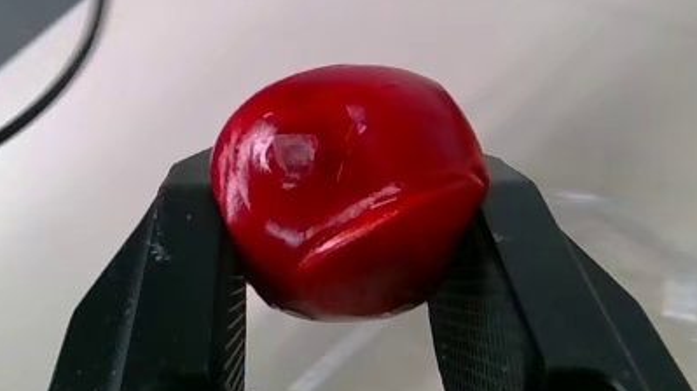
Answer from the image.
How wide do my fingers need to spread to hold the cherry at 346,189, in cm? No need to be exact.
About 3 centimeters across.
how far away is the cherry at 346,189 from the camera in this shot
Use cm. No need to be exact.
About 7 centimeters from the camera.
